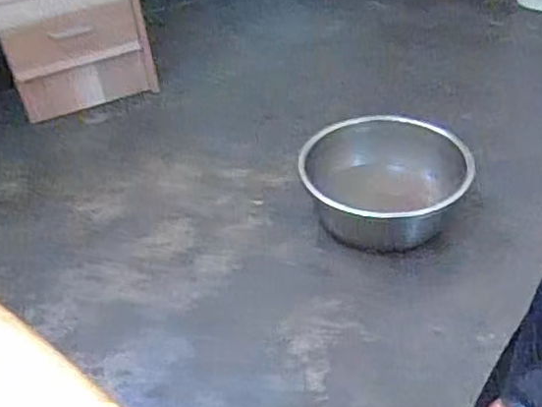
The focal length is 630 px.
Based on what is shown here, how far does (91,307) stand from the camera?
107.4 cm

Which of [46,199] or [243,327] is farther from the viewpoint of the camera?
[46,199]

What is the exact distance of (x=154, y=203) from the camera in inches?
50.07

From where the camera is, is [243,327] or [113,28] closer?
[243,327]

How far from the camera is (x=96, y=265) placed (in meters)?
1.16

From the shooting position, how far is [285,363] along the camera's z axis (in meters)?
0.94

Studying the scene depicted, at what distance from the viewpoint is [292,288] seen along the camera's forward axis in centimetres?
105.8

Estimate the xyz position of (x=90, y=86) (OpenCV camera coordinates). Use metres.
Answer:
(-0.464, -0.302, 1.627)

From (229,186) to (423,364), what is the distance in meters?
0.58

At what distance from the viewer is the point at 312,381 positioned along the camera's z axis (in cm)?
91.3

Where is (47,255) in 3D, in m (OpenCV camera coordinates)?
(-0.422, 0.097, 1.191)

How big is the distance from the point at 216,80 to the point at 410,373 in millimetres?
1111

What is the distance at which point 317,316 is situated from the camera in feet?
3.34

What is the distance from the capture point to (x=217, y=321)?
1.03 metres

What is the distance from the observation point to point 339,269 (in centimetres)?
108.5

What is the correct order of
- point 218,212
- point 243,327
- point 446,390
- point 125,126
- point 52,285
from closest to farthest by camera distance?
point 446,390 < point 243,327 < point 52,285 < point 218,212 < point 125,126

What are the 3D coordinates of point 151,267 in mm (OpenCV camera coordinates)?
(-216, 117, 1141)

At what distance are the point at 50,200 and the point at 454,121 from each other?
906mm

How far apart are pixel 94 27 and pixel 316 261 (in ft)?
2.67

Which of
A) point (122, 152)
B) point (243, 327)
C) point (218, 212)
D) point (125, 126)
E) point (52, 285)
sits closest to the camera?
point (243, 327)

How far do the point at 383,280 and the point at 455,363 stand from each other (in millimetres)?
190

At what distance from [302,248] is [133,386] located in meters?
0.39

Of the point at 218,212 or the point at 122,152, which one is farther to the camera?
the point at 122,152
